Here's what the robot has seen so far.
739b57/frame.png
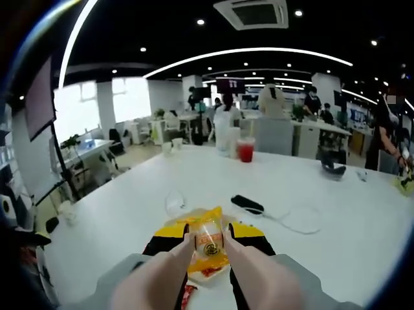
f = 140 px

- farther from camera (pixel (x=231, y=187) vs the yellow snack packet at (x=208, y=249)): pixel (x=231, y=187)
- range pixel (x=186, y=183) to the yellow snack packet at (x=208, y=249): 1.6 ft
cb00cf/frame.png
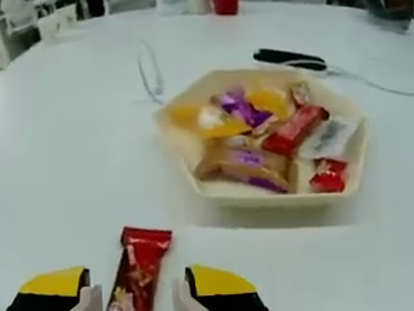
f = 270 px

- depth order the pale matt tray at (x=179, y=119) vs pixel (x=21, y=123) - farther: pixel (x=21, y=123)
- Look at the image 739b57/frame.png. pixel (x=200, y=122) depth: 12.8 ft
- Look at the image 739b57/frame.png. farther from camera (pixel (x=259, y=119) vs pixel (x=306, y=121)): pixel (x=306, y=121)
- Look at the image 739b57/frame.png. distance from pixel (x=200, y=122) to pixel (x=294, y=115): 8.4 ft
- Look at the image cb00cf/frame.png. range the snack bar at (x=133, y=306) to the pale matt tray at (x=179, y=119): 0.6 ft
